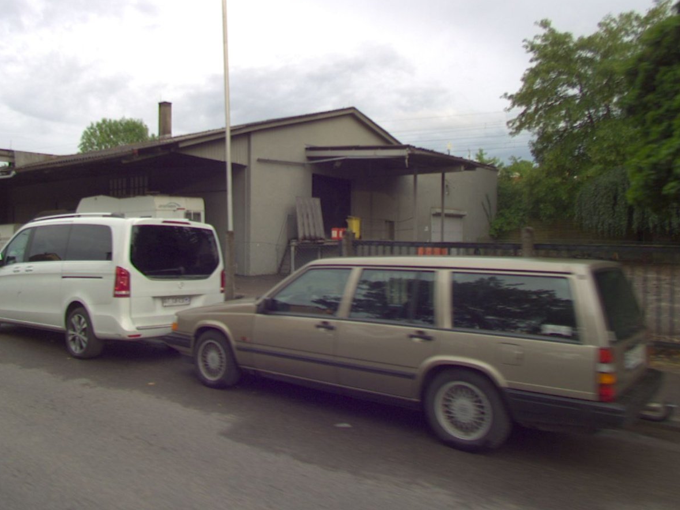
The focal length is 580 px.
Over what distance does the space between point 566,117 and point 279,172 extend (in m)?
20.4

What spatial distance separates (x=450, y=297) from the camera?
457cm

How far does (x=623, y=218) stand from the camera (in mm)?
30227

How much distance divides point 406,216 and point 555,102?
1514 cm

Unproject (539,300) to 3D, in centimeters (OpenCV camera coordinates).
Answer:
(139, 30, 427)

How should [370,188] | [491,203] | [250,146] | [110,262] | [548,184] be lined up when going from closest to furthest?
[110,262]
[250,146]
[370,188]
[548,184]
[491,203]

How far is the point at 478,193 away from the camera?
1423 inches

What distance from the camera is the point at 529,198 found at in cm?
3683

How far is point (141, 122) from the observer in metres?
50.4

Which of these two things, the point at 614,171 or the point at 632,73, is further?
the point at 614,171

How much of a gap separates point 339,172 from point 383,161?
2136mm

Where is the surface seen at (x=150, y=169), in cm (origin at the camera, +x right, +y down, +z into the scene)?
(-794, -348, 2327)

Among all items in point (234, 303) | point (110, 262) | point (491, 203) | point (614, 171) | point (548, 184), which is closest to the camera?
point (234, 303)

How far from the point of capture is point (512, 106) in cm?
3766

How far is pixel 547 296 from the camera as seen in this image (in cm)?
423

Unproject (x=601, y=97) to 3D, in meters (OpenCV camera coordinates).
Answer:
(14.21, -8.42, 32.98)

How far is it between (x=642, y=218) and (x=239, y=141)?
21.0 meters

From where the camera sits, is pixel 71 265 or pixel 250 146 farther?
pixel 250 146

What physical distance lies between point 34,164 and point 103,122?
105ft

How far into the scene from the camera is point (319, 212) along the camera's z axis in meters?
22.1

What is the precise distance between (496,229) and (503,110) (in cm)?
745

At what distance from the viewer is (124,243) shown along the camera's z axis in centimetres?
686

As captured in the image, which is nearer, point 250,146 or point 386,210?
point 250,146
